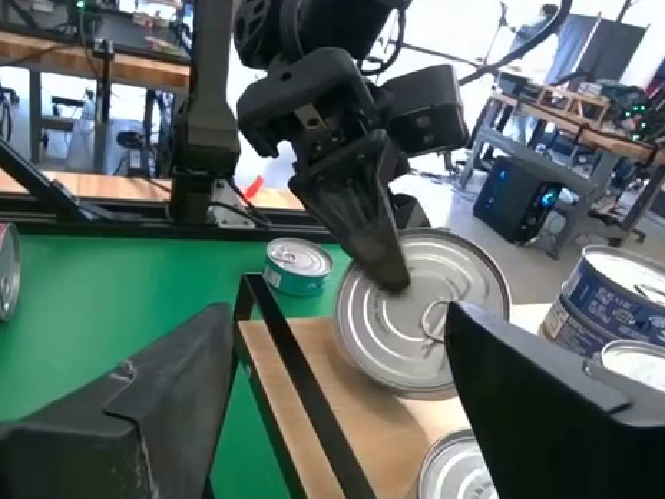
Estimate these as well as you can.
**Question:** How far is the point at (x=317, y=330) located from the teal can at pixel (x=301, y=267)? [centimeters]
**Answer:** 28.5 centimetres

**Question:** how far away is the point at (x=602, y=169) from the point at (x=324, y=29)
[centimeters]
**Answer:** 354.3 centimetres

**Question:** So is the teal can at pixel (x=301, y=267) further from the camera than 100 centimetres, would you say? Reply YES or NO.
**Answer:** NO

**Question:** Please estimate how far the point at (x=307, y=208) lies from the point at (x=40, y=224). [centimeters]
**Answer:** 41.6 centimetres

